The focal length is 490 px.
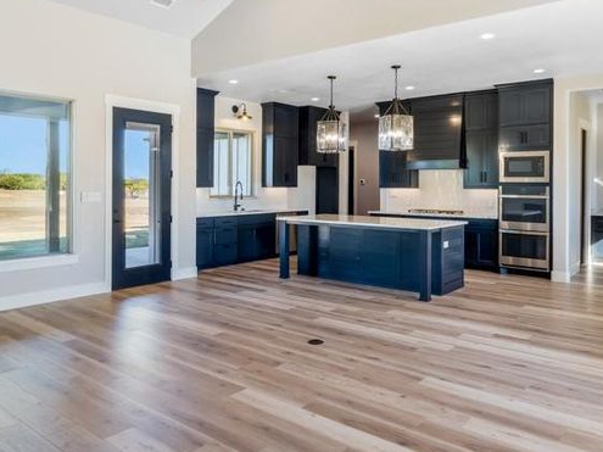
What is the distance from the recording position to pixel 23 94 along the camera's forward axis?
538cm

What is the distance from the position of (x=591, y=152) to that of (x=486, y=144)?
2202 mm

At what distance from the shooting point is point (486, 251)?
296 inches

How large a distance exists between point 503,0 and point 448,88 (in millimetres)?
3601

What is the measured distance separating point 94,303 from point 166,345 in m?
1.87

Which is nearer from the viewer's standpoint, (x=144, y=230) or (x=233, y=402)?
(x=233, y=402)

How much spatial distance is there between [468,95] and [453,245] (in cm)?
291

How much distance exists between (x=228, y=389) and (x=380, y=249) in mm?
3228

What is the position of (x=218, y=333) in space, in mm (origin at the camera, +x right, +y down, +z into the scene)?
(-722, 932, 4519)

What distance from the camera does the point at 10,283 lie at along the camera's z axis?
5.45 metres

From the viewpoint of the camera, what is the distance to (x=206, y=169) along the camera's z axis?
25.5ft

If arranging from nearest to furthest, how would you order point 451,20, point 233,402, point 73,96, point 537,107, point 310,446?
point 310,446, point 233,402, point 451,20, point 73,96, point 537,107

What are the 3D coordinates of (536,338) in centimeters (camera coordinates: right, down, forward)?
(205, 96, 426)

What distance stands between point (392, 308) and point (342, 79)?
10.8ft

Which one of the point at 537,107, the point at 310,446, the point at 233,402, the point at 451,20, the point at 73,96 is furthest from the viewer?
the point at 537,107

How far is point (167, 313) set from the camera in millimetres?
5203

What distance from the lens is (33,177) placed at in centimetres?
575

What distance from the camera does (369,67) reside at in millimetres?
5999

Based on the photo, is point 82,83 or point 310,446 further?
point 82,83

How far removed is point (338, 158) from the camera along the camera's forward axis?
10032 millimetres

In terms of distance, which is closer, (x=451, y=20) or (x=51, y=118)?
(x=451, y=20)

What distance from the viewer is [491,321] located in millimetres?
4799

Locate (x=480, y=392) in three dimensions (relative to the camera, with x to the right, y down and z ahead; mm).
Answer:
(1156, 1055, 3198)
